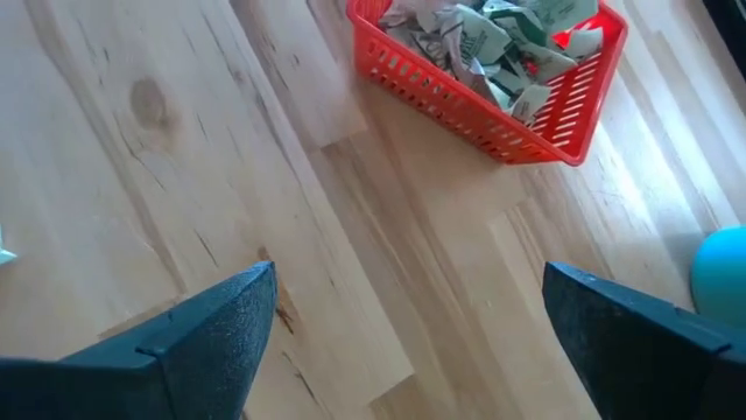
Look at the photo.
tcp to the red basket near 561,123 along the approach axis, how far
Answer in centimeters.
14.4 cm
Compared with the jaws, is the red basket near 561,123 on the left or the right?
right
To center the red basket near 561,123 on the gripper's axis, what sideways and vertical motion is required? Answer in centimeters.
10.3 cm right; 2.5 cm up
